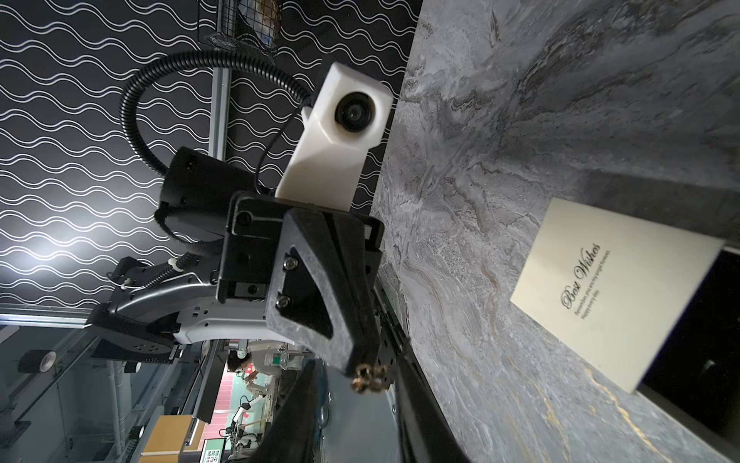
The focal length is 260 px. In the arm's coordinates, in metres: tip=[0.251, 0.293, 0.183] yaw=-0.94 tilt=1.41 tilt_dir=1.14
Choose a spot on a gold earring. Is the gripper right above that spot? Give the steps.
Gold earring: pixel (369, 379)
Spot straight below the gripper: (360, 374)
Offset right in the image ≈ 0.000 m
Offset up in the image ≈ -0.001 m
Image right, in the arm's axes = (cos(yaw), sin(yaw)) = (cos(-0.94), sin(-0.94)) = (0.590, -0.808)
Image up, in the arm's axes = (-sin(yaw), cos(yaw)) = (0.808, 0.590)
Move = offset right × image right + offset up × image up = 0.000 × (0.590, -0.808) + (-0.001) × (0.808, 0.590) = (-0.001, -0.001) m
New position = tip + move = (0.251, 0.293) + (-0.001, -0.001) = (0.250, 0.292) m
Length of the move = √((-0.001)² + (-0.001)²) = 0.001 m
Lined up (within 0.02 m)? 0.001 < 0.02, so yes
